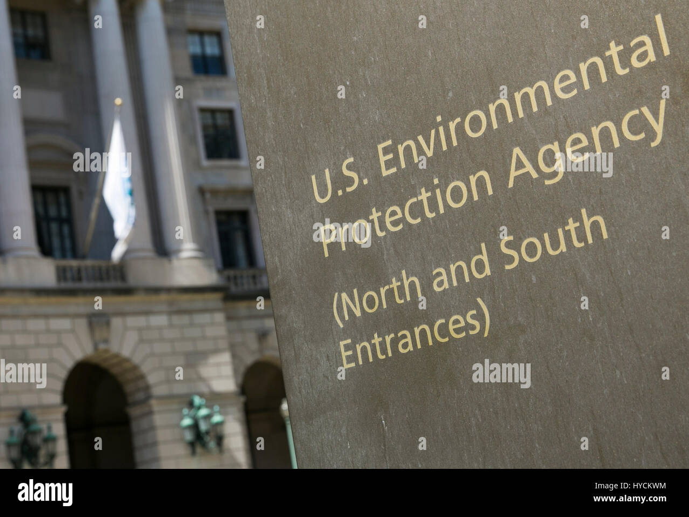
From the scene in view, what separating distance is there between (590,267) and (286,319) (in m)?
1.54

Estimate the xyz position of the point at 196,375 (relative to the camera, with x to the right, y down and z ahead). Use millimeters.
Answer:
(-4361, 3430, 27114)

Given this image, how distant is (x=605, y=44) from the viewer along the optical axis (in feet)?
11.4

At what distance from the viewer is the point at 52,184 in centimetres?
2835

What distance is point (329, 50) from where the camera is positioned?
431 centimetres

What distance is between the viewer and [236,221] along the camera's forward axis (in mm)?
31615

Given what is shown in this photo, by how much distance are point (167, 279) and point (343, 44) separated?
2390 cm

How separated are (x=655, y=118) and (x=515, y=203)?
63 centimetres

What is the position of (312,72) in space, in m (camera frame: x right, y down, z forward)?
(-0.15, -0.88, 4.36)

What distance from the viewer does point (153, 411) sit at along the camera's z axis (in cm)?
2606

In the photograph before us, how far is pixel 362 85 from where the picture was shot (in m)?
4.19

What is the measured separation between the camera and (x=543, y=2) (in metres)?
3.64

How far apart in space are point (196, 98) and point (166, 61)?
203 cm

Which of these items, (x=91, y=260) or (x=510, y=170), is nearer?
(x=510, y=170)

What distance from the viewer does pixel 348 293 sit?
4176mm

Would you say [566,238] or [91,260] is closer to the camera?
[566,238]

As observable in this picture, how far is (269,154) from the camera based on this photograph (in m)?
4.50

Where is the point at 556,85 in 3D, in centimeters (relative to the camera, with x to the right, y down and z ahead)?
(82, -67, 358)

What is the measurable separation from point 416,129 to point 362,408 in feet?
4.10

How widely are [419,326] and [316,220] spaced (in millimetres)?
756
